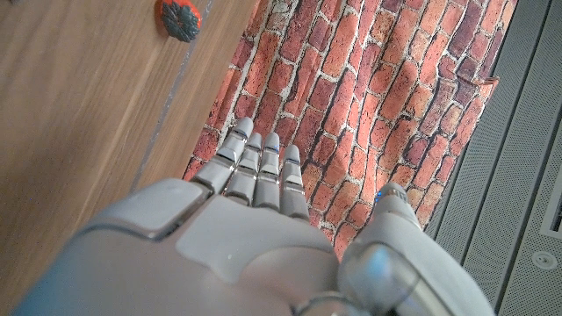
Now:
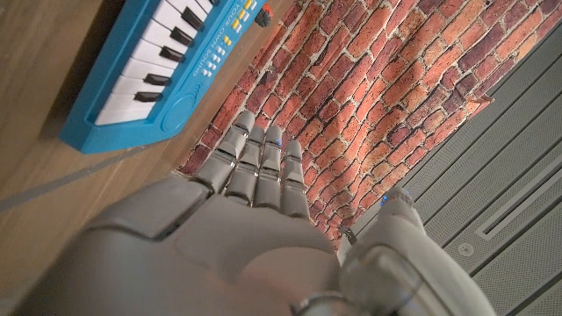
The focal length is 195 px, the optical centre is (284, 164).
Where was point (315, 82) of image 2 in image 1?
[295, 120]
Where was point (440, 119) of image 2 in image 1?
[457, 116]
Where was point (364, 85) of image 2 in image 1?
[356, 105]
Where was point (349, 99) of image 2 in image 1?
[344, 127]
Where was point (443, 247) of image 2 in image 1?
[510, 265]
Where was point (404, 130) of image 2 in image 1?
[421, 142]
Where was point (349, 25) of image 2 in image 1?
[316, 43]
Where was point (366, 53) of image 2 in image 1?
[346, 68]
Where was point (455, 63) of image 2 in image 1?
[445, 52]
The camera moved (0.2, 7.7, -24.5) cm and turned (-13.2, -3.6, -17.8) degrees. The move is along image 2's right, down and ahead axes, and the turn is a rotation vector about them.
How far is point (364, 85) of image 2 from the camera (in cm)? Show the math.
Same point in image 1: (356, 105)
Lens distortion: small, but non-square pixels can throw off triangulation
Depth by eye ≈ 82.8 cm
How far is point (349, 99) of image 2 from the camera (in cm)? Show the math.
Same point in image 1: (344, 127)
Lens distortion: small
Corrected for the turn = (344, 127) rotated by (13.2, 3.6, 17.8) degrees = (378, 101)
Disparity in x = 378 - 349 = 29 px
Pixels from centre = 378 - 284 = 94 px
Depth = (focal length × move right - pixels from centre × move ahead) / disparity = (195 × 0.2 - 94 × (-24.5)) / 29 = (39 - (-2303)) / 29 = 2342 / 29 = 80.8 cm
